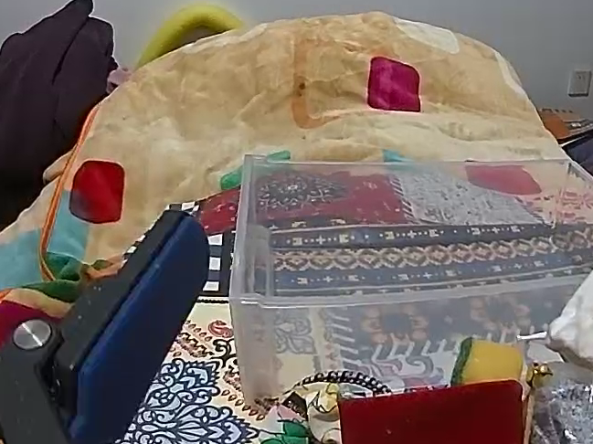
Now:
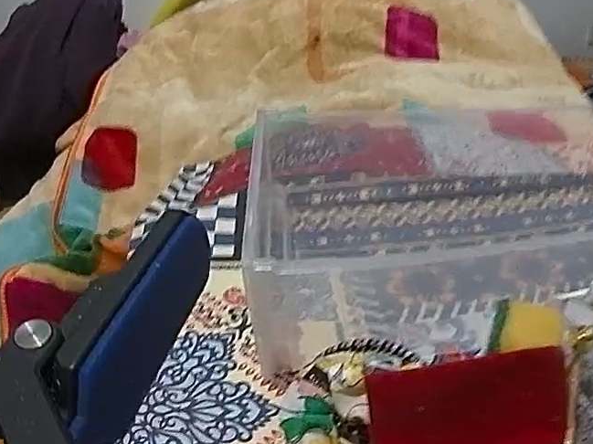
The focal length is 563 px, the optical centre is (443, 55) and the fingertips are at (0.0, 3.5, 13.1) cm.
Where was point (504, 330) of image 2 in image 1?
[467, 365]
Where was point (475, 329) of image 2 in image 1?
[443, 366]
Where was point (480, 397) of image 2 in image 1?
[444, 424]
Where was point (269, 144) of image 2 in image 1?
[254, 186]
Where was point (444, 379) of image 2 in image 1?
[412, 407]
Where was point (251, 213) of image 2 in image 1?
[237, 251]
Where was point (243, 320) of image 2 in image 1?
[227, 350]
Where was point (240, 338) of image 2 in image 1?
[224, 367]
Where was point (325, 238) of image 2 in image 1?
[305, 278]
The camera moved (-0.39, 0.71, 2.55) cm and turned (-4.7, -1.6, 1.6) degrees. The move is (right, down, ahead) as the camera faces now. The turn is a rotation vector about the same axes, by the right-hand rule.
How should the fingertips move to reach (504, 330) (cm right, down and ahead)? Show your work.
Same point in image 1: (467, 365)
Lens distortion: too large to triangulate
Estimated depth ~ 20.7 cm
Right of the camera ~ 2.5 cm
Down from the camera ~ 11.1 cm
Offset = (right, down, depth) - fingertips = (2.5, 11.1, 20.7) - (0.0, 3.5, 13.1) = (2.5, 7.6, 7.6) cm
Between the fingers? no
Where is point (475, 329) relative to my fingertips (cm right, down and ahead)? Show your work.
Same point in image 1: (443, 366)
Lens distortion: too large to triangulate
Estimated depth ~ 26.1 cm
Right of the camera ~ 1.6 cm
Down from the camera ~ 13.9 cm
Offset = (right, down, depth) - fingertips = (1.6, 13.9, 26.1) - (0.0, 3.5, 13.1) = (1.6, 10.4, 13.0) cm
Between the fingers? no
